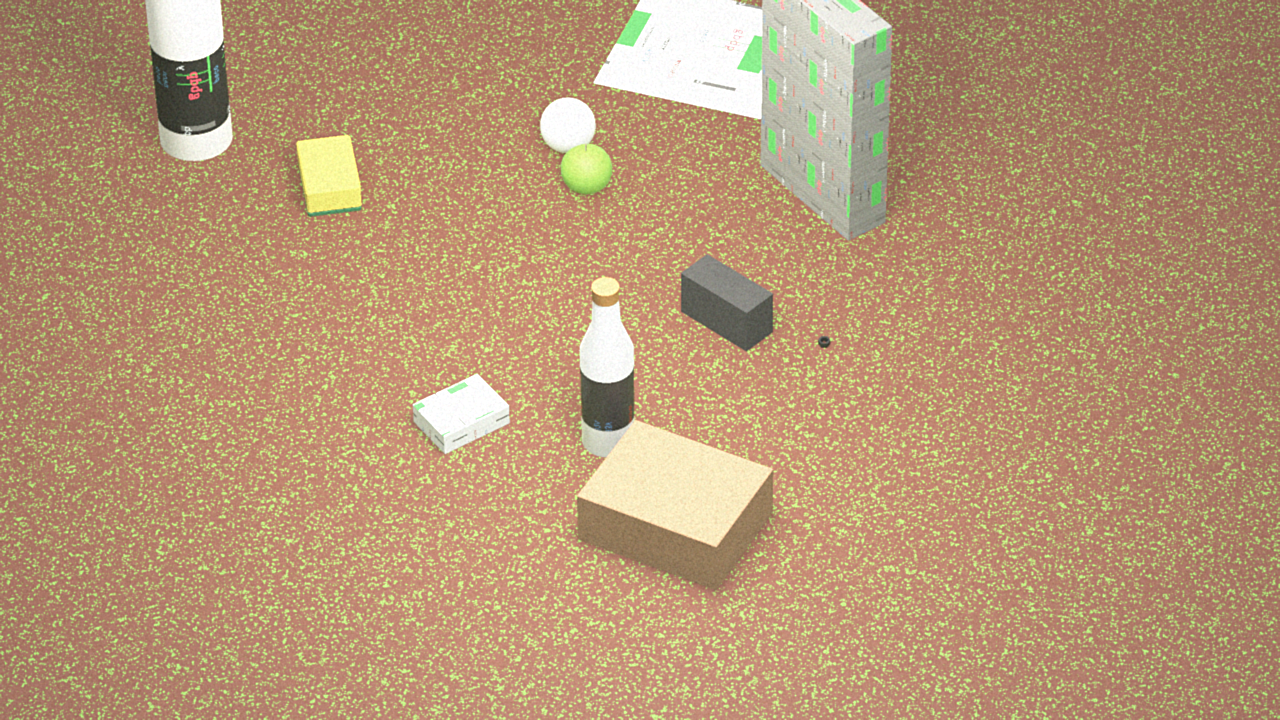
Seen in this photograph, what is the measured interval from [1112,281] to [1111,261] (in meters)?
0.036

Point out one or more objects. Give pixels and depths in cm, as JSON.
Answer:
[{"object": "ball", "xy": [567, 124], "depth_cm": 546.0}, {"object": "block", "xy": [727, 302], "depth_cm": 521.6}]

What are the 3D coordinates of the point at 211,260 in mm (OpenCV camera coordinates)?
(-507, -118, 5368)

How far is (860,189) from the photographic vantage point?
5340 millimetres

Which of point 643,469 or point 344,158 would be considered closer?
point 643,469

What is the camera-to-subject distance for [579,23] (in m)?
5.694

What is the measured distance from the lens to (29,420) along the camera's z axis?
516.8cm

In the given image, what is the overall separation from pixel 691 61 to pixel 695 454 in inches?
30.70

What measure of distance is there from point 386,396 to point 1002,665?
804 mm

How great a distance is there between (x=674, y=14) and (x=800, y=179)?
1.282 feet

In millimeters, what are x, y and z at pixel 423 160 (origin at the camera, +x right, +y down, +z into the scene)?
(-263, -242, 5500)

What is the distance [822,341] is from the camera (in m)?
5.252

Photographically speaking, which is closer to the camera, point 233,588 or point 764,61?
point 233,588

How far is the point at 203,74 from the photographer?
17.782ft

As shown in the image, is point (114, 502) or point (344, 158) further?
point (344, 158)

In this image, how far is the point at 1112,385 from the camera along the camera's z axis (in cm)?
519.3

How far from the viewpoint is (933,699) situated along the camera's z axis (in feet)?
15.859

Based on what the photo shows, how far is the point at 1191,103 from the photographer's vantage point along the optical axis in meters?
5.565
